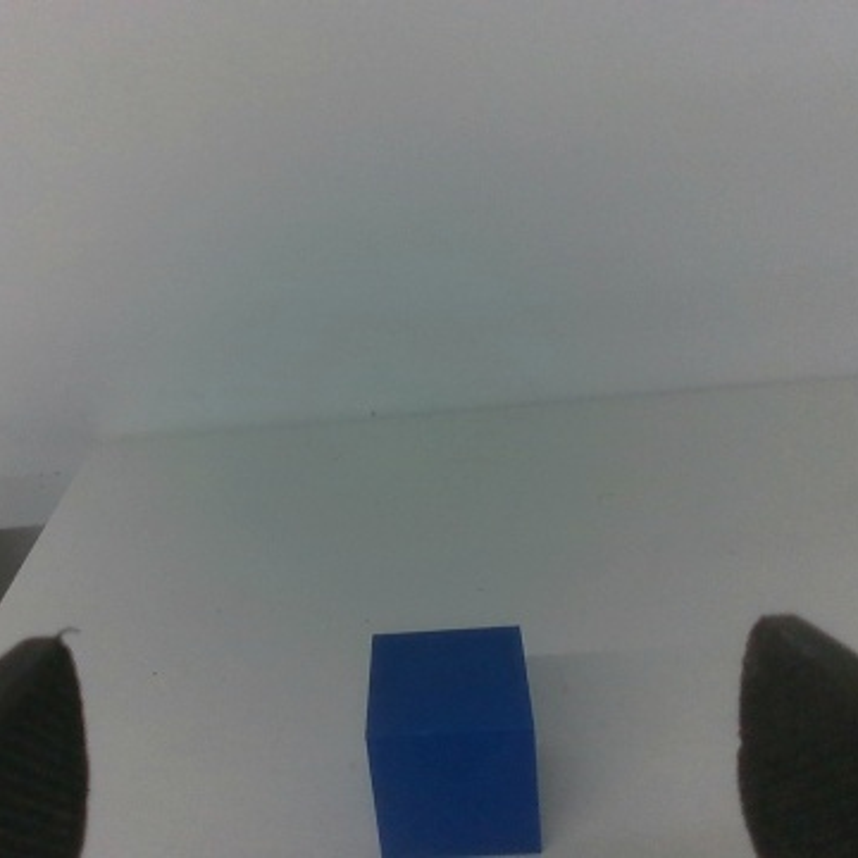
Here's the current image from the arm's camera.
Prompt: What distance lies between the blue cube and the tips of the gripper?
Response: Around 0.205m, I'd say.

